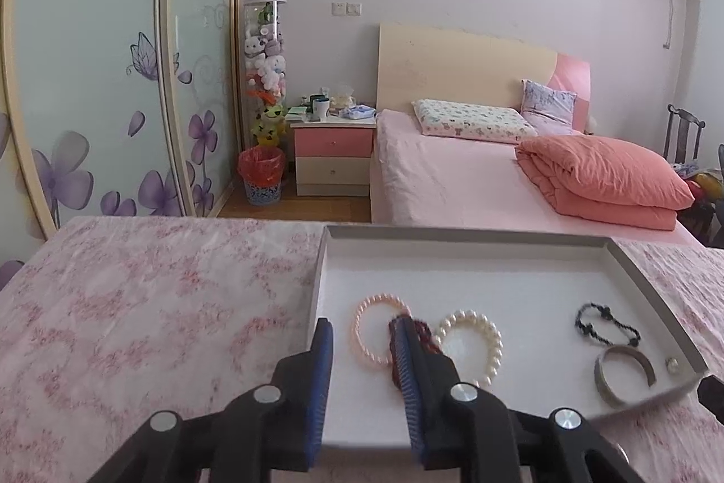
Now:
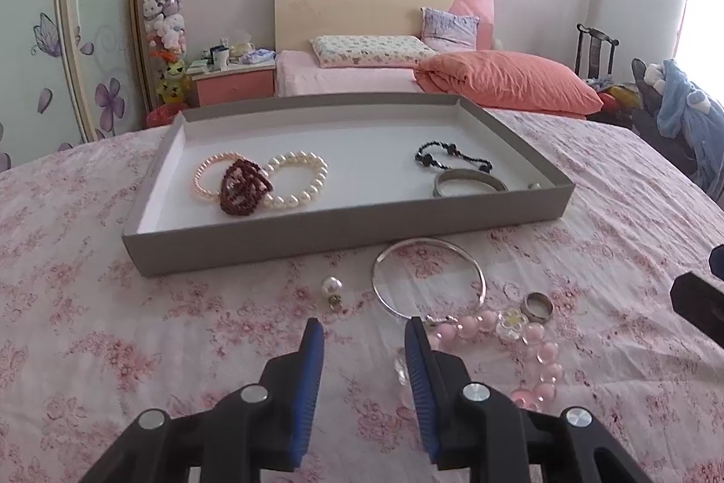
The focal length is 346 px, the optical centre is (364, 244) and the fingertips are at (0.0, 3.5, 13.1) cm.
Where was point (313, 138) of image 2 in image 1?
[472, 283]
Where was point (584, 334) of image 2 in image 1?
out of view
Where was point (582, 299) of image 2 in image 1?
[691, 482]
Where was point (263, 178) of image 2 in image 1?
[439, 350]
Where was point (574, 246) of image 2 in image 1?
[693, 425]
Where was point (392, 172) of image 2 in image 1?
[557, 343]
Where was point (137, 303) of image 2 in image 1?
out of view
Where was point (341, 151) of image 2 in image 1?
[506, 308]
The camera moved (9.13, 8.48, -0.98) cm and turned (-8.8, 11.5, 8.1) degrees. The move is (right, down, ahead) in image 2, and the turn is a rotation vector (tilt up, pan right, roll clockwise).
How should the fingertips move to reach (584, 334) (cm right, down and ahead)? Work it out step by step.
Match in image 1: out of view, so can't triangulate
Depth ≈ 17.7 cm
Right of the camera ≈ 13.6 cm
Down from the camera ≈ 5.6 cm
Offset = (right, down, depth) − fingertips = (13.6, 5.6, 17.7) − (0.0, 3.5, 13.1) = (13.6, 2.1, 4.6) cm
Between the fingers? no
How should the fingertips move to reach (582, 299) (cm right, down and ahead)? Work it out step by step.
Match in image 1: (691, 482)
Lens distortion: too large to triangulate
Depth ≈ 19.8 cm
Right of the camera ≈ 14.7 cm
Down from the camera ≈ 3.7 cm
Offset = (right, down, depth) − fingertips = (14.7, 3.7, 19.8) − (0.0, 3.5, 13.1) = (14.7, 0.2, 6.7) cm
Between the fingers? no
